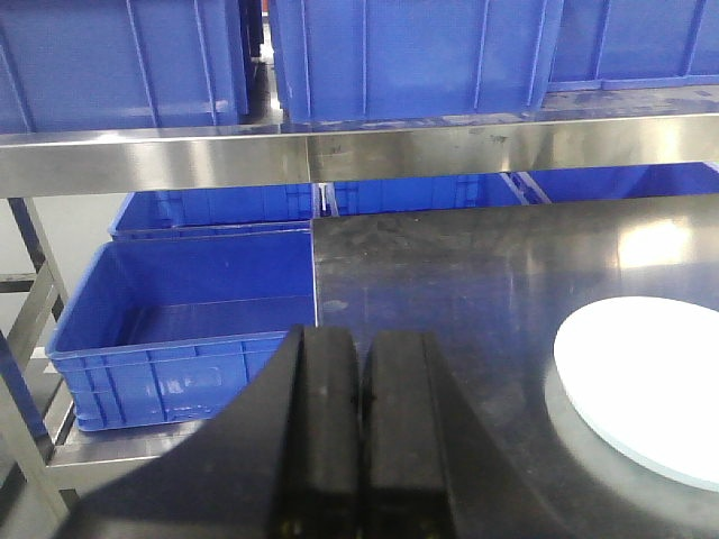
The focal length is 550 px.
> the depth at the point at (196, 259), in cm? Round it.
Around 115cm.
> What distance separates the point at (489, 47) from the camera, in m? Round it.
Around 0.63m.
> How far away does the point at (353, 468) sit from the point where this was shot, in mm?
Around 79mm.
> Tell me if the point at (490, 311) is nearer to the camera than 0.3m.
No.
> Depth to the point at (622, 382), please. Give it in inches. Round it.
Around 16in.
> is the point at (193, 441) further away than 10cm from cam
No.
